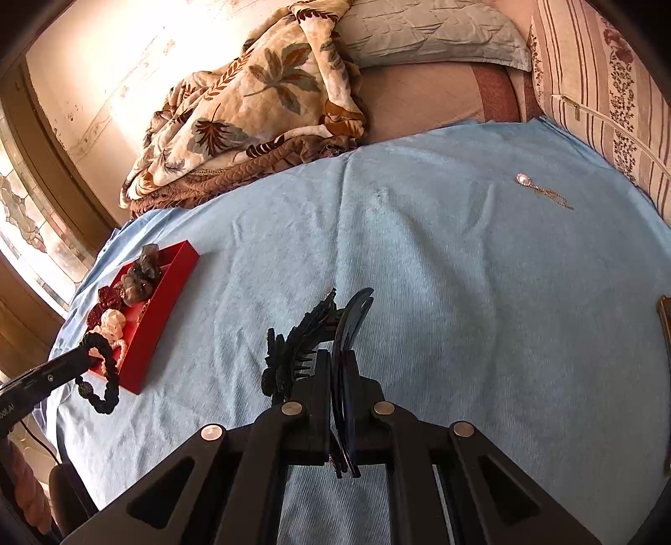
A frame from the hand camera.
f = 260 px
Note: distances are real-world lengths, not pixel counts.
distance from pixel <306, 206> to pixel <415, 312> is roughly nine inches
The estimated distance from pixel <233, 242> to pixel <317, 279> is seven inches.
The straight-line distance between pixel <415, 240> and pixel <303, 286> is five inches.
Depth-wise, pixel <306, 206> exceeds pixel <415, 312> by six inches.
The camera sees pixel <233, 242> at a depth of fourteen inches.
The estimated depth of pixel <289, 245> from the camera is twelve inches.
Pixel <303, 286> is at a depth of ten inches.
